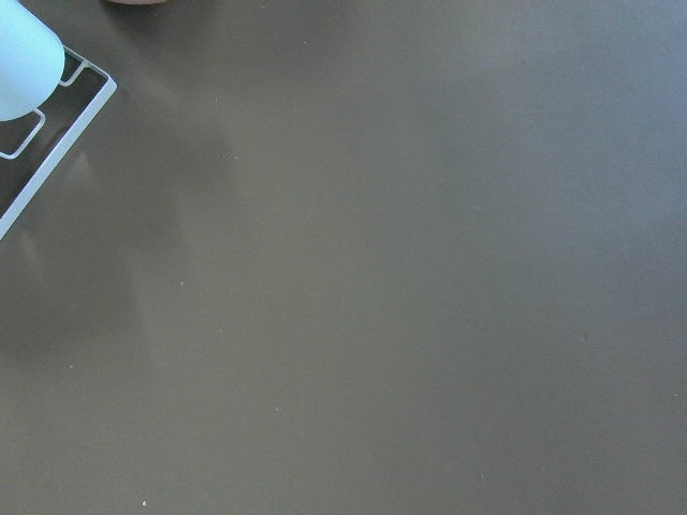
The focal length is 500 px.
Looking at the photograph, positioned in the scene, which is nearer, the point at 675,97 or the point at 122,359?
the point at 122,359

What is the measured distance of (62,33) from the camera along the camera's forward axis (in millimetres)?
413

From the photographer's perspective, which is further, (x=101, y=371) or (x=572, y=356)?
(x=572, y=356)

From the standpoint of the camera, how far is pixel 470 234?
0.410m

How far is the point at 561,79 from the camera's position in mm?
435

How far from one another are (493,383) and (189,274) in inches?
9.99

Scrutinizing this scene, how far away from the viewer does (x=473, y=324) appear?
40.0cm

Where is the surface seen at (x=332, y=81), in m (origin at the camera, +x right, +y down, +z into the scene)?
(-0.010, -0.152, 0.421)

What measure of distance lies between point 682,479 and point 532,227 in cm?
23.0

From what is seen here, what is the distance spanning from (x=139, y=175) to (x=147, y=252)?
6.3 centimetres

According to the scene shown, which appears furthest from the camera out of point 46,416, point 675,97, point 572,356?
point 675,97

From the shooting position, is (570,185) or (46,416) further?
(570,185)

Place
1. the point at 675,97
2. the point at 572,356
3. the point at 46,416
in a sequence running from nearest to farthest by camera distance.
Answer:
the point at 46,416, the point at 572,356, the point at 675,97

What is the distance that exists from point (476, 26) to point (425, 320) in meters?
0.261

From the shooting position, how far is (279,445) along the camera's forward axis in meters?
0.377

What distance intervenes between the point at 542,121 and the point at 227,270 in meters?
0.294

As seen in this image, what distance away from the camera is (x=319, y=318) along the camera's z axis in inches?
15.46

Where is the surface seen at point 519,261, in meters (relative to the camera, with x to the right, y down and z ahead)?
(0.143, 0.001, 0.409)

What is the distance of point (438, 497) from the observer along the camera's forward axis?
379 millimetres

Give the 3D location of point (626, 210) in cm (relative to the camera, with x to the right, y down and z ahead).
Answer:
(23.9, -4.2, 42.2)

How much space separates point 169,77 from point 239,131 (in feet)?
0.245

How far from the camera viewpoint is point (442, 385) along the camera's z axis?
39.1 centimetres

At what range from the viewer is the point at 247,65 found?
41.9cm
